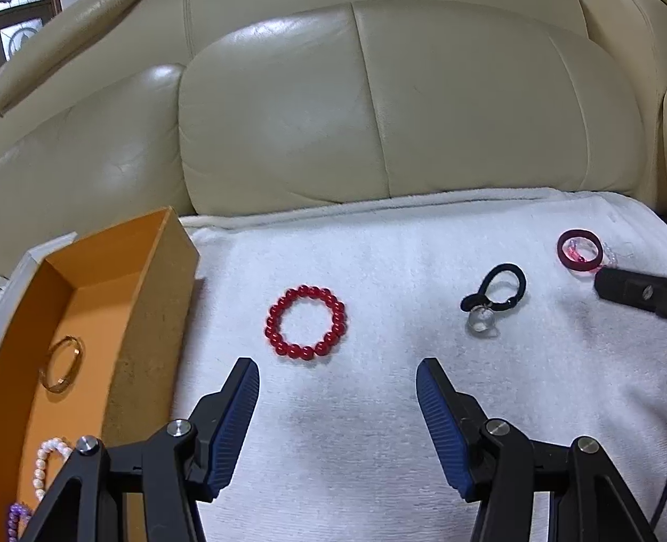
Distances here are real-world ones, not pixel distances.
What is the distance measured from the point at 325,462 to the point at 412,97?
325mm

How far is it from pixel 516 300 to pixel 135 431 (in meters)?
0.264

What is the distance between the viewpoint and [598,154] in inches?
11.94

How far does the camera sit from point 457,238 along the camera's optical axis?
0.277 m

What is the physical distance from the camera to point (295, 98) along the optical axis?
12.34 inches

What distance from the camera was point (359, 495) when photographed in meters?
0.139

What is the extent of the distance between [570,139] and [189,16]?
1.931 ft

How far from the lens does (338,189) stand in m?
0.330

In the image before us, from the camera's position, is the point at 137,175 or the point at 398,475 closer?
the point at 398,475

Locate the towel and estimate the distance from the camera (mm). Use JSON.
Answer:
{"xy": [389, 448], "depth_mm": 156}

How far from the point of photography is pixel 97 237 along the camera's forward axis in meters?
0.258

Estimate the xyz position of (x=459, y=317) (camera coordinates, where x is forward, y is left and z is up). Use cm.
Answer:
(21.2, -8.7, -3.2)

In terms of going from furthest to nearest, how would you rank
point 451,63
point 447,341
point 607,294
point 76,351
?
point 451,63 > point 76,351 > point 447,341 > point 607,294

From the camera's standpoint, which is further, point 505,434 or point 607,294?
point 607,294

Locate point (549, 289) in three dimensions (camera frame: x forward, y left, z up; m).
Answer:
(0.218, -0.170, -0.013)

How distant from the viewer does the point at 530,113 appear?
29.2cm

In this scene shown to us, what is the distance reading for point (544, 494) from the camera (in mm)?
116
